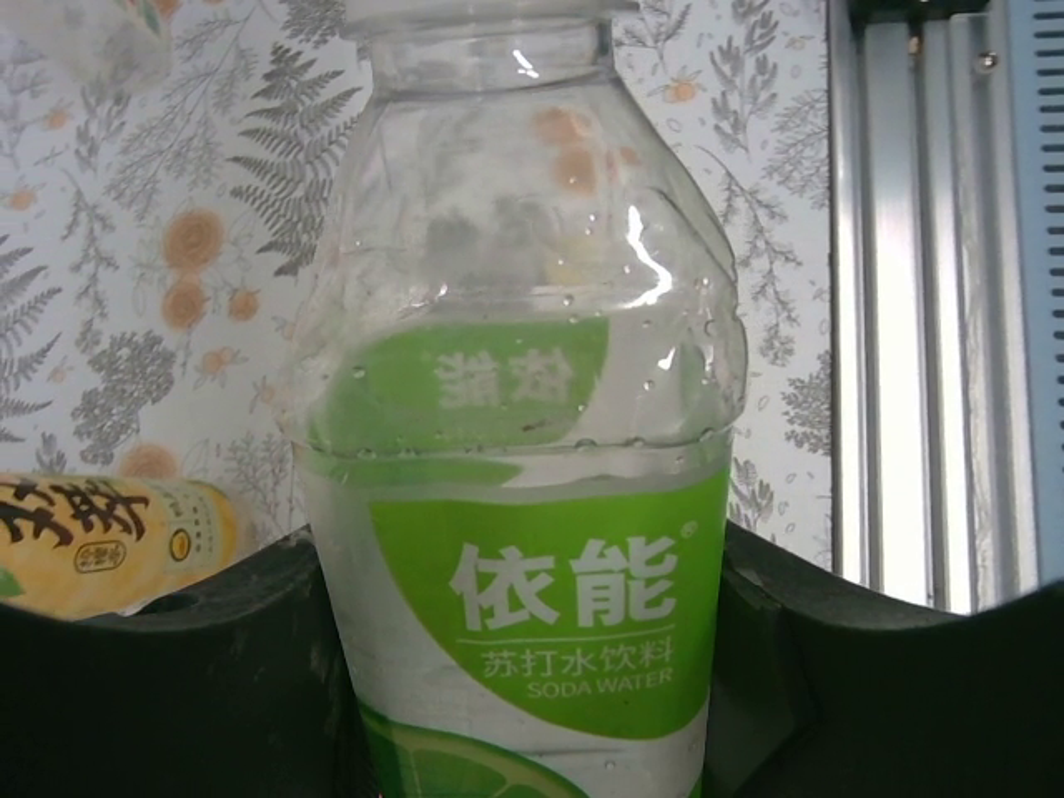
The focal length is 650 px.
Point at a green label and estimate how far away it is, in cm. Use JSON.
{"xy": [574, 605], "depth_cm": 7.2}
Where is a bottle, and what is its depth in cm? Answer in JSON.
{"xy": [516, 374], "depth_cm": 6.8}
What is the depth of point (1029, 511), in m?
0.31
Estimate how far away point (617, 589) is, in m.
0.07
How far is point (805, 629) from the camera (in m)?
0.06
